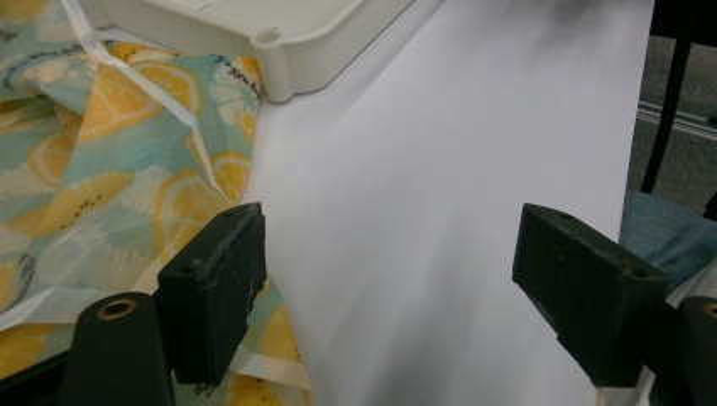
From the camera, how far is the point at (457, 300) in m?
approx. 0.144 metres
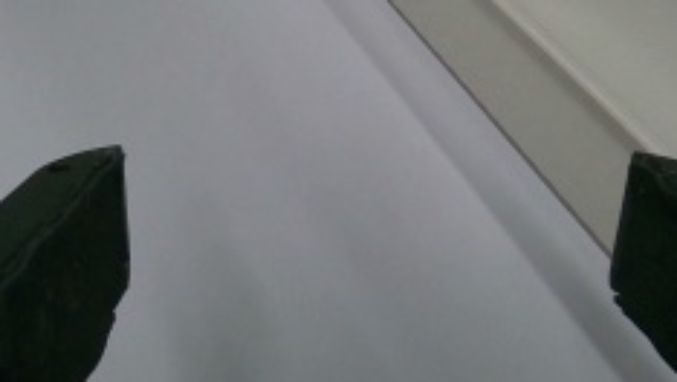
From the camera, how far is the point at (415, 108) in m?
approx. 0.190 metres
